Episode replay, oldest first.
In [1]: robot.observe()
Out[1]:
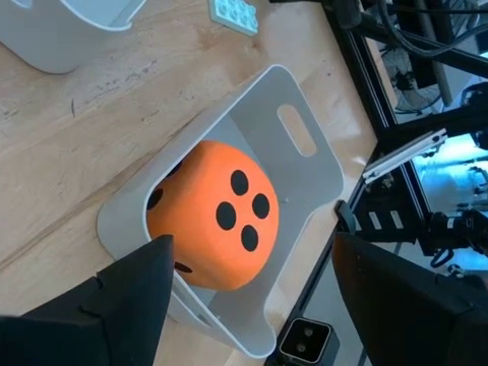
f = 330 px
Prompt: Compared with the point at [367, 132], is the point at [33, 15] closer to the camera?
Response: Yes.

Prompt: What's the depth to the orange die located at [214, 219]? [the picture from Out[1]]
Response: 19.0 centimetres.

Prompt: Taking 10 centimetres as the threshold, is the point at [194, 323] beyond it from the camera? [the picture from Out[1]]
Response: Yes.

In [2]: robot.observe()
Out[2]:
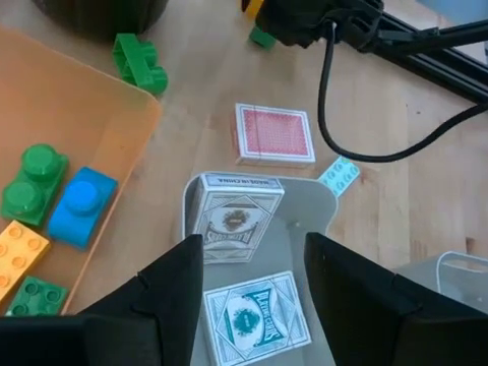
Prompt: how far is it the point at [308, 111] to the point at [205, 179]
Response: 23.1 centimetres.

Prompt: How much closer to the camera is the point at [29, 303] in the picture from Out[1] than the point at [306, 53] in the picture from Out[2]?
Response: 27.6 centimetres.

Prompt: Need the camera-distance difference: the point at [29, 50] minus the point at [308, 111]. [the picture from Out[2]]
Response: -16.5 centimetres.

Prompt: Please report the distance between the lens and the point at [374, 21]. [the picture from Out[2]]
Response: 33.9 centimetres.

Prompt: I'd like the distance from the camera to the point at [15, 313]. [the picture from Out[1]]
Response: 17.9 centimetres.

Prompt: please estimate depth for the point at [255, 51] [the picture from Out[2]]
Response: 42.5 centimetres.

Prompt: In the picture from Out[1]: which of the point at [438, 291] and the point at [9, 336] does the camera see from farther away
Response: The point at [438, 291].

